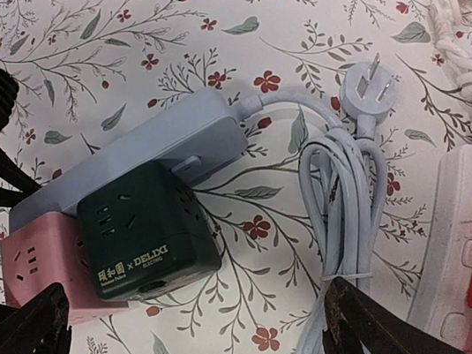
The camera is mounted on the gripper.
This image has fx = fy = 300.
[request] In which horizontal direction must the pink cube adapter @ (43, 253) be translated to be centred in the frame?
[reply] right
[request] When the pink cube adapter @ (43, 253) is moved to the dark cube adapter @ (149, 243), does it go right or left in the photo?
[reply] right
